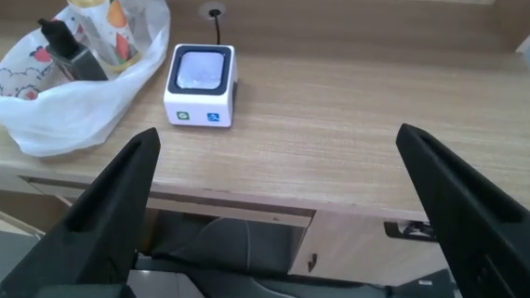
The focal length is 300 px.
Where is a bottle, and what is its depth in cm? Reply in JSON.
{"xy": [93, 3], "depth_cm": 43.3}
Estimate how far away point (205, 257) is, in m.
1.02
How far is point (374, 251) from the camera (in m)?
0.63
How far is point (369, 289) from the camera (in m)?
1.00
